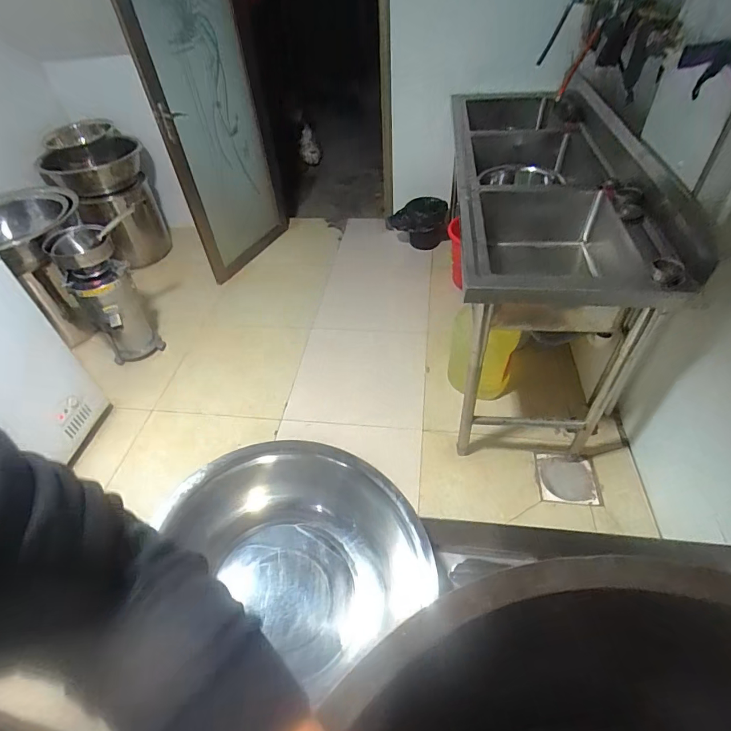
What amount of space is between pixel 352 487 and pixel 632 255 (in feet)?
4.046

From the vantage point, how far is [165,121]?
1.989 metres

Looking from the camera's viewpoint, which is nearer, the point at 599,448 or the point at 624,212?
the point at 624,212

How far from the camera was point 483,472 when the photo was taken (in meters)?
1.635

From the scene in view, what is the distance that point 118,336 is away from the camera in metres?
2.086

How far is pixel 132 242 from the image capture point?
252.1 cm

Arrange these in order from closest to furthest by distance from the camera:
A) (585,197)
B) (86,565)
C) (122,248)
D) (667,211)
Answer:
1. (86,565)
2. (667,211)
3. (585,197)
4. (122,248)

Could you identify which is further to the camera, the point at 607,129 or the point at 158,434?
the point at 158,434

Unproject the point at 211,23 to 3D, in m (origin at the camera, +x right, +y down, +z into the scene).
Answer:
(-0.667, -1.480, 1.898)

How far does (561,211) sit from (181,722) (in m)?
1.586

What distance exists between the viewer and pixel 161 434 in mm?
1866

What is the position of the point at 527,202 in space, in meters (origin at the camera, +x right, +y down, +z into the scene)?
(0.523, -0.525, 1.405)

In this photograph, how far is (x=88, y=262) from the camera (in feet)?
5.702

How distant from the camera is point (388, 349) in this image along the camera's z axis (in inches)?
84.67

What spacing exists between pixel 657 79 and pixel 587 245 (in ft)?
1.556

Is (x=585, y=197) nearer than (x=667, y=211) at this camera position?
No

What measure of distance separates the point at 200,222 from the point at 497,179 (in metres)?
1.652

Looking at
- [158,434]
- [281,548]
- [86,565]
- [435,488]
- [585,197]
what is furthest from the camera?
[158,434]

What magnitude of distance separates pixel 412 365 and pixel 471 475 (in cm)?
60.6

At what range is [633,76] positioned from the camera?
1.256 meters

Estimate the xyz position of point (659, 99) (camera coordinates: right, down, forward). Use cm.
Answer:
(85.2, -77.0, 126.6)

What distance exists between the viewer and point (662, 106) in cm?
128.0

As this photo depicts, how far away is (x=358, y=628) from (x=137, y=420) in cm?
167.8
